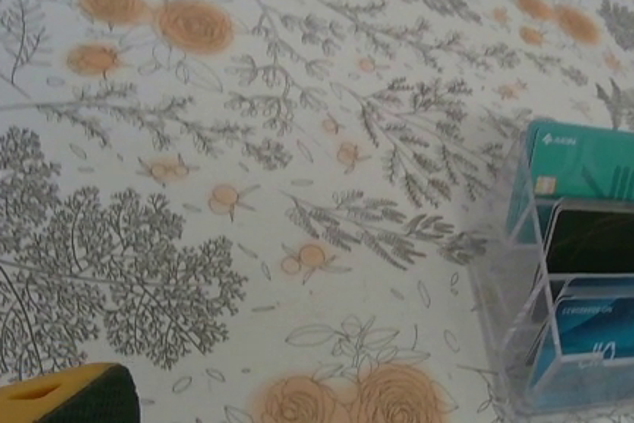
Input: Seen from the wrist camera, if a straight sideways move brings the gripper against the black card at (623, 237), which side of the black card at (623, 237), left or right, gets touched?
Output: Left
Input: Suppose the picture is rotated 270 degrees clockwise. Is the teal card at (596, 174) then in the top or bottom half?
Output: Top
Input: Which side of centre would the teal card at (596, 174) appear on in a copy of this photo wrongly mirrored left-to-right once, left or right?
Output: Left
